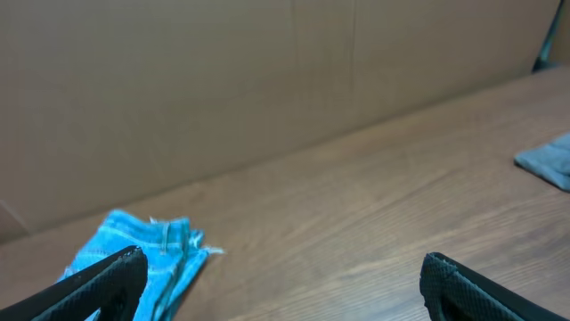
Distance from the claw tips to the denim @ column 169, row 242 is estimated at 42.2 cm.
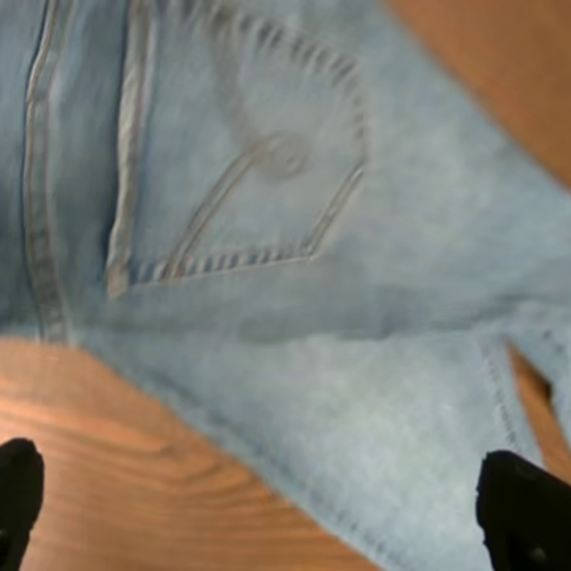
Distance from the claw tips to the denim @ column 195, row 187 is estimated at 21.0 cm.
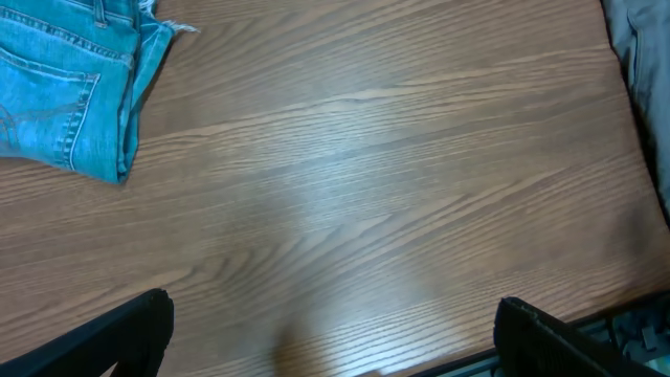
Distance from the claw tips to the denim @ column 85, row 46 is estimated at 41.9 cm.
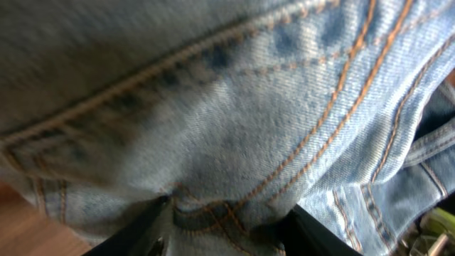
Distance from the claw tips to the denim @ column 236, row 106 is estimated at 4.6 cm.
